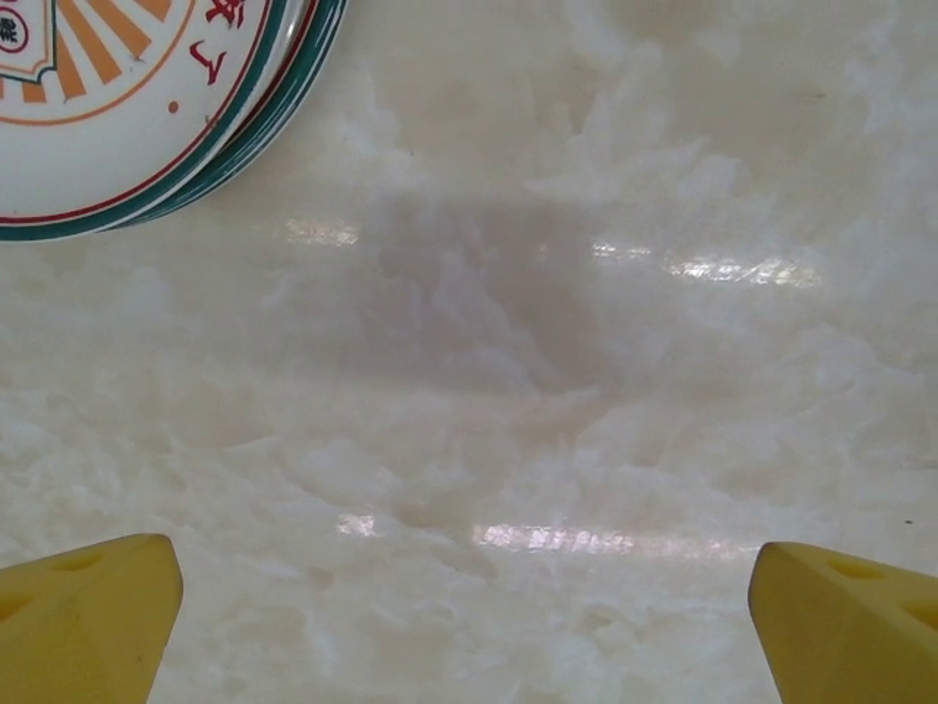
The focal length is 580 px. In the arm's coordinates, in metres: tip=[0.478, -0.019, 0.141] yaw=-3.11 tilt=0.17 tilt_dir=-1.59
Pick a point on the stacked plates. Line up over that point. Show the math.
Stacked plates: at (132, 103)
Where the gripper would land: (461, 353)
Gap right in the picture ≈ -0.091 m
Gap up in the picture ≈ 0.082 m
Picture right, in the arm's axes = (cos(yaw), sin(yaw)) = (cos(-3.11), sin(-3.11)) = (-1.000, -0.032)
Picture up, in the arm's axes = (-sin(yaw), cos(yaw)) = (0.032, -1.000)
Move = gap right × picture right + gap up × picture up = -0.091 × (-1.000, -0.032) + 0.082 × (0.032, -1.000) = (0.094, -0.079) m
Goal = tip + move = (0.478, -0.019) + (0.094, -0.079) = (0.572, -0.098) m
Distance to move = √(0.094² + (-0.079)²) = 0.123 m
Lined up to begin with (within 0.02 m)? 0.123 ≥ 0.02, so no
